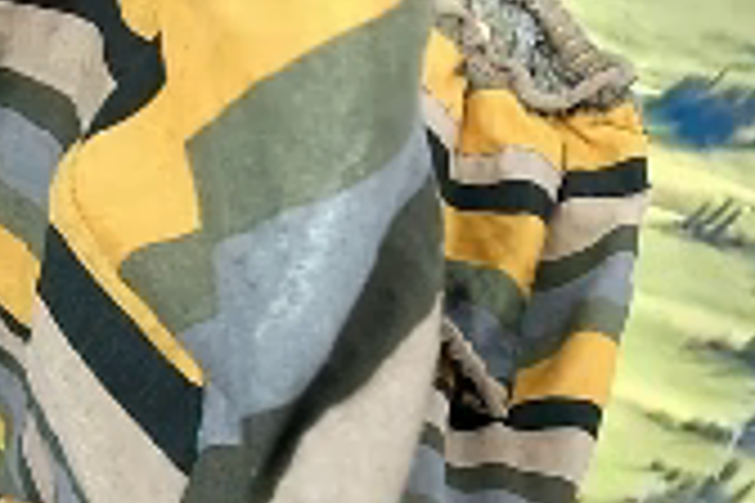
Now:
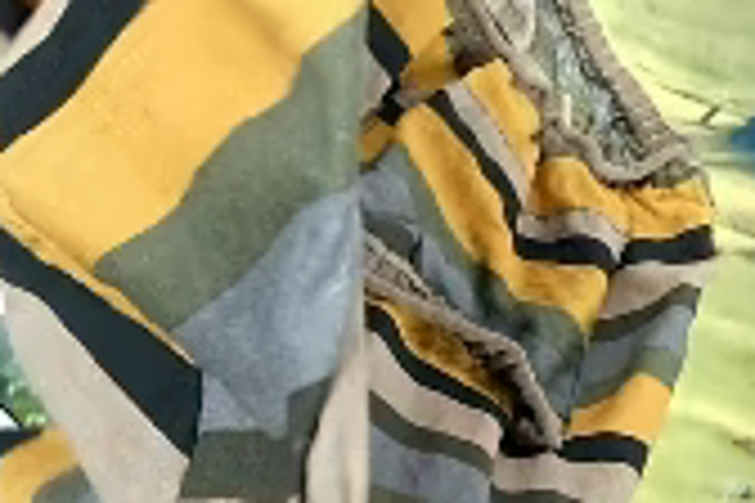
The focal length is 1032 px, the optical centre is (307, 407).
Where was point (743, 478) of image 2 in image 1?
[655, 451]
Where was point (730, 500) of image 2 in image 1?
[641, 473]
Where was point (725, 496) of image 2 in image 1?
[637, 469]
